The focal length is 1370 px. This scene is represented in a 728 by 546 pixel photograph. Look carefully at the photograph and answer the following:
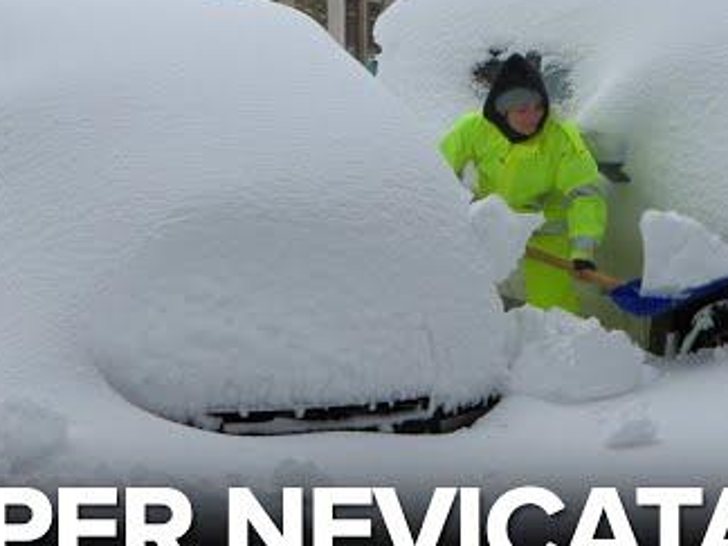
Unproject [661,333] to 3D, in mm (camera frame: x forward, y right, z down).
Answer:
(3890, 856, 176)

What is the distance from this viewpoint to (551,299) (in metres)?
4.42

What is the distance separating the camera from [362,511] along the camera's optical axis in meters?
2.55

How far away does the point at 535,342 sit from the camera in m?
3.45

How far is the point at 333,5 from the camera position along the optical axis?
21055 mm

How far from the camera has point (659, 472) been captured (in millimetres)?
2961

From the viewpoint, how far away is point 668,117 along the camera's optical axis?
4025 mm

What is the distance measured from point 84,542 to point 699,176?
2192 millimetres

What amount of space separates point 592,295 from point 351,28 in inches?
724

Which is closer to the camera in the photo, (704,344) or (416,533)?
(416,533)

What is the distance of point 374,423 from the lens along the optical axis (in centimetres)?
268

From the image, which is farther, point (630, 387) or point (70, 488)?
point (630, 387)

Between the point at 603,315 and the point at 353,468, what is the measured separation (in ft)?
6.09

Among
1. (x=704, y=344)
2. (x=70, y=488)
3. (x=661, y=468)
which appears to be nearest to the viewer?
(x=70, y=488)

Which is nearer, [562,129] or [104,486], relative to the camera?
[104,486]

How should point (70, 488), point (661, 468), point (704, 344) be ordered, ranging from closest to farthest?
point (70, 488) < point (661, 468) < point (704, 344)

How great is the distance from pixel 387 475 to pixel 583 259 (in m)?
1.75

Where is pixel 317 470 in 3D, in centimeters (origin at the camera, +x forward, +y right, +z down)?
(256, -8, 37)

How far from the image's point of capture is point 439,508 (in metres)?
2.63

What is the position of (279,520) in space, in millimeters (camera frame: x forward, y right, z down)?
(2490, -149, 443)

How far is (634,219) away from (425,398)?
5.36ft

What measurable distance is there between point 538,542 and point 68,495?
34.8 inches

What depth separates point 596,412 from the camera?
3.30 m
